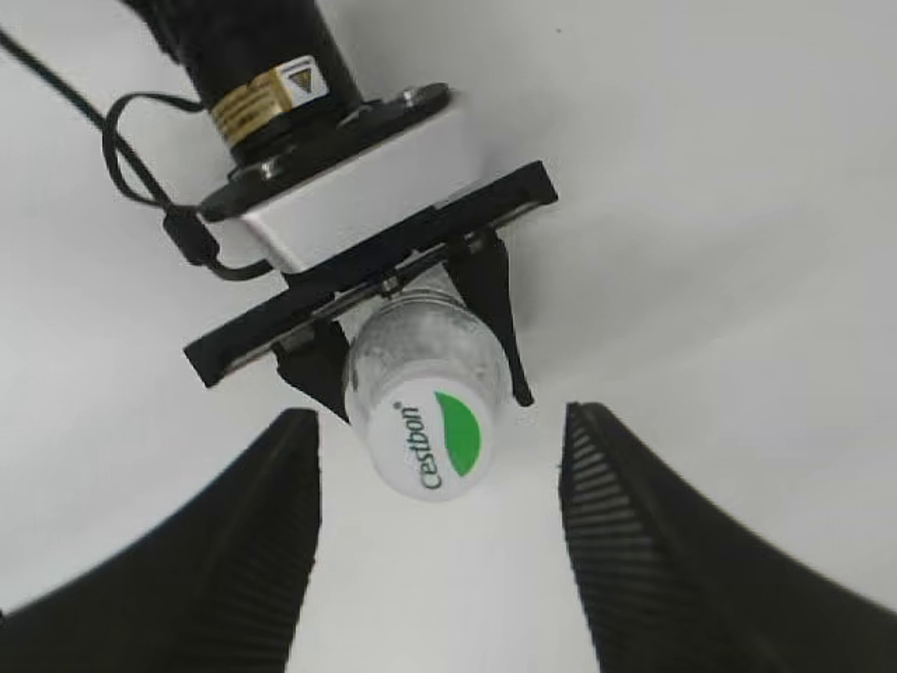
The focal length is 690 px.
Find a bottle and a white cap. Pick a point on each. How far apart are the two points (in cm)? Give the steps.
Bottle: at (428, 372), depth ≈ 15.6 cm
White cap: at (430, 426), depth ≈ 15.2 cm
Offset in the image plane ≈ 1.2 cm
Depth offset = 15.6 − 15.2 = 0.4 cm
Total distance = √(offset in the image plane² + depth offset²) = √(1.2² + 0.4²) = 1.3 cm
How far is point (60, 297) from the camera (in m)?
0.336
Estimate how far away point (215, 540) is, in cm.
7.8
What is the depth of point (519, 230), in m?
0.332
